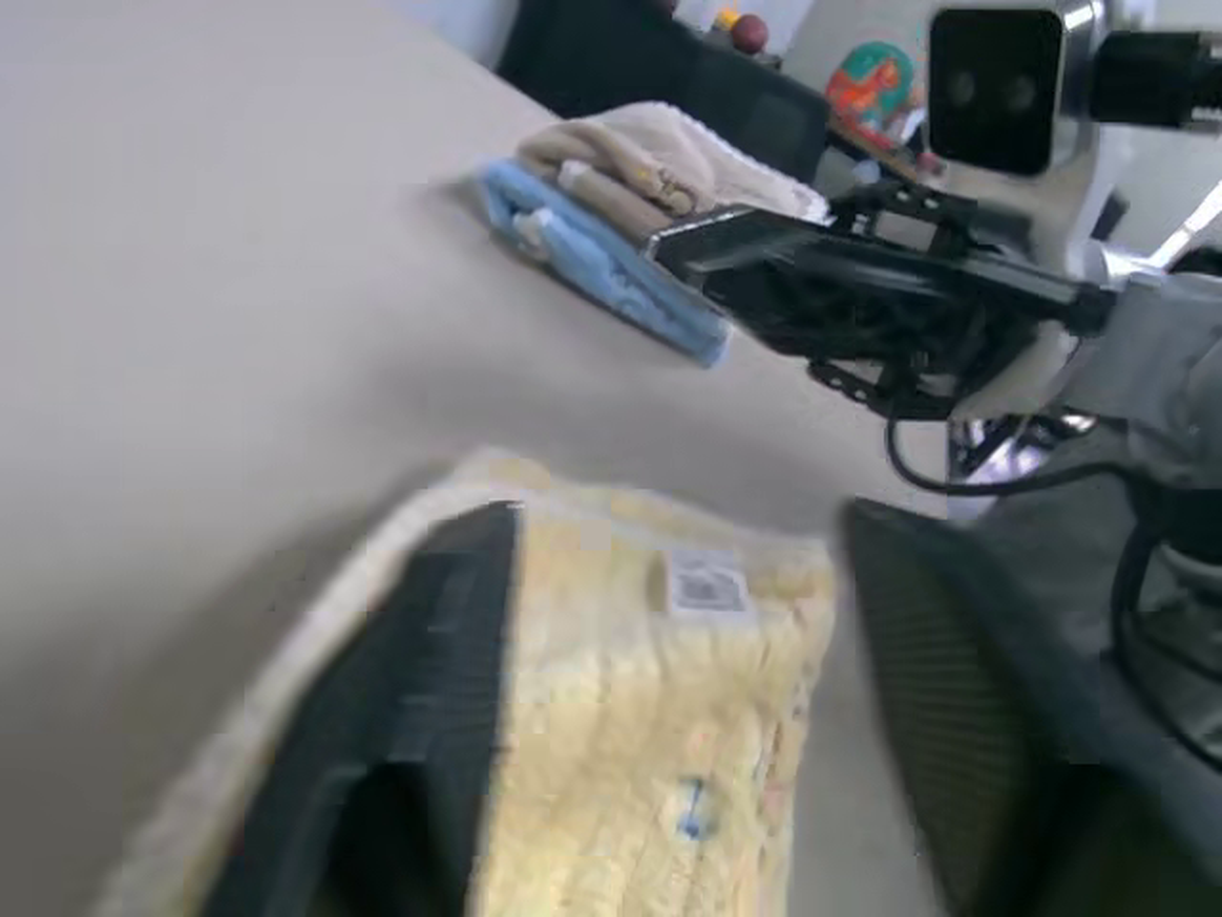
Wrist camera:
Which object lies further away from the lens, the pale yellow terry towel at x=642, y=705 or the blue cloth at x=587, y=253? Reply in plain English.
Of the pale yellow terry towel at x=642, y=705 and the blue cloth at x=587, y=253, the one farther from the camera is the blue cloth.
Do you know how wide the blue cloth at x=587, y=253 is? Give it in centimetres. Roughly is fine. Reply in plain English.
The blue cloth at x=587, y=253 has a width of 4 cm.
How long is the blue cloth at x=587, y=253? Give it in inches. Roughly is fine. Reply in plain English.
Tip to tip, the blue cloth at x=587, y=253 measures about 7 in.
